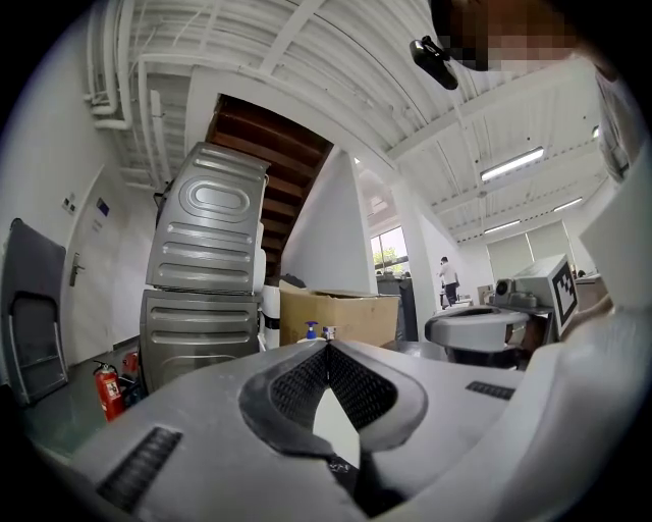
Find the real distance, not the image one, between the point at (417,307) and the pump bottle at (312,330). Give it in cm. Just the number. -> 158.9
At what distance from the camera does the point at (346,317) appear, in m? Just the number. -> 0.622
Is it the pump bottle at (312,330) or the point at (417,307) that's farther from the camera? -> point at (417,307)
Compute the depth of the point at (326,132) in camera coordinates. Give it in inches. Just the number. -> 51.5
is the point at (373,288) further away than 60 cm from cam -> yes
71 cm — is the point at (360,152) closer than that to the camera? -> no
